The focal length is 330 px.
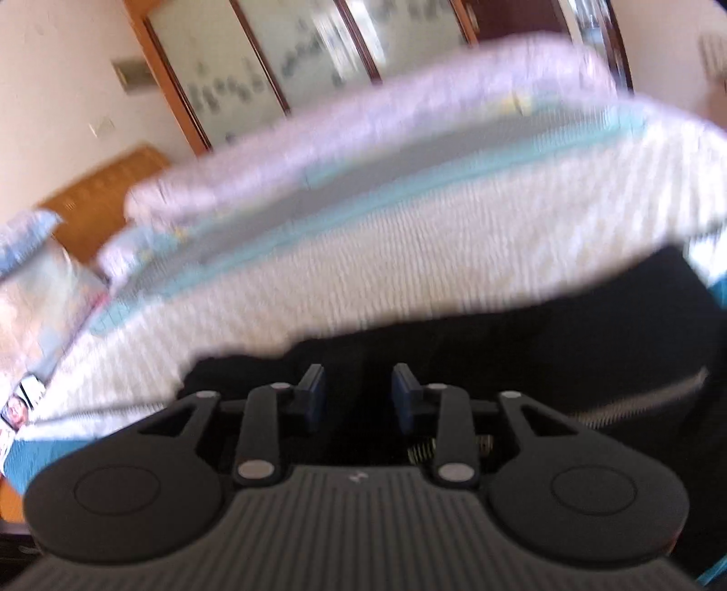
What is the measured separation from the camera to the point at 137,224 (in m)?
1.081

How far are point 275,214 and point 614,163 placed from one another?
60.3 centimetres

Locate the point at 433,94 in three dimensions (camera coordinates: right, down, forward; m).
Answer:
(0.220, -0.584, 0.865)

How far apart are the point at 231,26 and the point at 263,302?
2359mm

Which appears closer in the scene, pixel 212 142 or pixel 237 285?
pixel 237 285

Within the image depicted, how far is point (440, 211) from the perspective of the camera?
15.43 inches

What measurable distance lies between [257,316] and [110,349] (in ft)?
1.231

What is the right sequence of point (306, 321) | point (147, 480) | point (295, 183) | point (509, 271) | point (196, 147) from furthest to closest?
point (196, 147) → point (295, 183) → point (306, 321) → point (509, 271) → point (147, 480)

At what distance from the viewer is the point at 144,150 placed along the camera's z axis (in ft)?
5.232

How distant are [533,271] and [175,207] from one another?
1216mm

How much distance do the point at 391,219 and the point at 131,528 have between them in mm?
423

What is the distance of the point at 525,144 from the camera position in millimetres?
452

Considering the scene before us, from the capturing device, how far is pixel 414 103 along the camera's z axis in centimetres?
88.4

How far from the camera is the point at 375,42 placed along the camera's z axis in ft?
5.782

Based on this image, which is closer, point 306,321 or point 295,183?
point 306,321

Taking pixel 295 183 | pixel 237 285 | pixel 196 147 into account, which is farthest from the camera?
pixel 196 147

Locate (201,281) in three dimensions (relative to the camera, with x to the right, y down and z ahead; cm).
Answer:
(-26.9, -2.0, 54.1)

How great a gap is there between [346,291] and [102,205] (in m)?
1.516

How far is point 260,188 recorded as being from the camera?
0.990 metres

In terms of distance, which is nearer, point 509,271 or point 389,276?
point 509,271

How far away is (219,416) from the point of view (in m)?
0.078

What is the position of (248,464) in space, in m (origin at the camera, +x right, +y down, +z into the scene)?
(-0.021, 0.033, 0.057)

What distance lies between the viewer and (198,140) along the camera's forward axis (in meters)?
2.104
